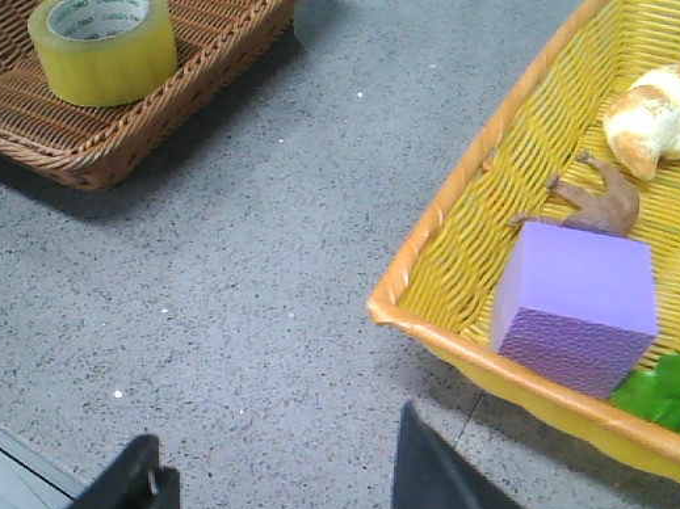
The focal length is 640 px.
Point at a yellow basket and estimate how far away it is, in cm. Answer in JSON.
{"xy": [435, 291], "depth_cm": 34.2}
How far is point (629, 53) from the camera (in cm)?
49.6
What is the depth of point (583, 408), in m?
0.27
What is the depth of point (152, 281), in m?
0.42
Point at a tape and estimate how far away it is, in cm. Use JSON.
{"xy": [105, 51], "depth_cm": 48.5}
